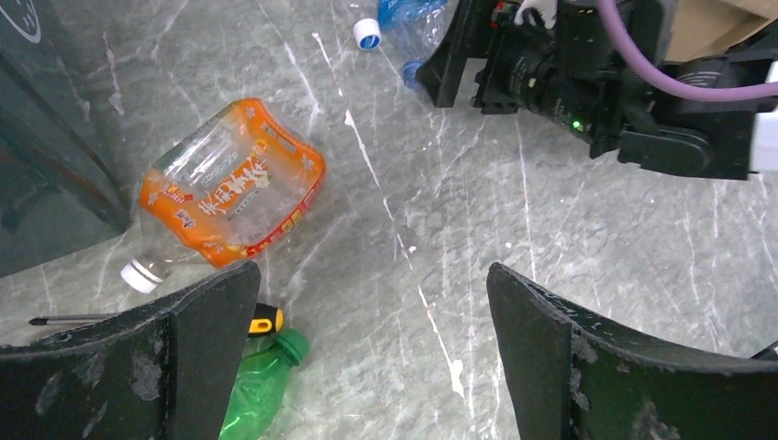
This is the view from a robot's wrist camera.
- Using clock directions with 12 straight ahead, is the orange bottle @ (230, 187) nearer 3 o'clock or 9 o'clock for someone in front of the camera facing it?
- 3 o'clock.
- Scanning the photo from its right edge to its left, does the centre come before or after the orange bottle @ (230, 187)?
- Before.
